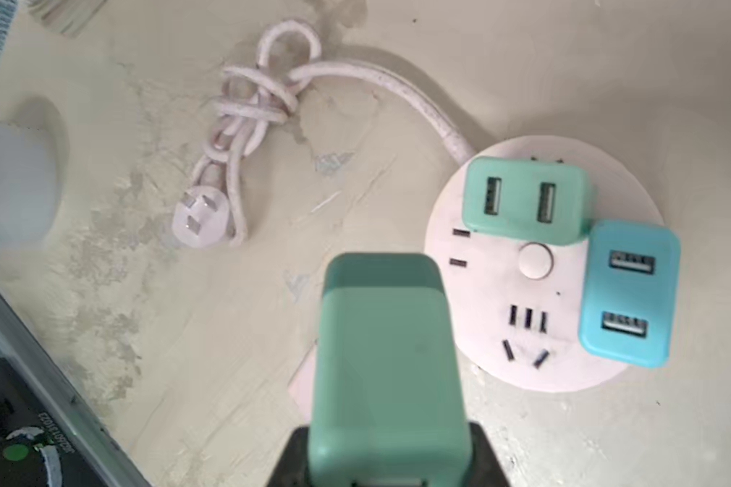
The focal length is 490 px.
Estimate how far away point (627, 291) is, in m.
0.150
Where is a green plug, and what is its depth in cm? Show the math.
Pixel: (389, 428)
Opposite edges: (313, 416), (465, 416)
Size in the image = 465 - 313 = 152 px
Actual size ~ 2.5 cm
Depth = focal length * actual size / size in the image = 490 * 2.5 / 152 = 8.1 cm
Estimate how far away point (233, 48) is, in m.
0.324
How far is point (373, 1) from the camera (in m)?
0.280
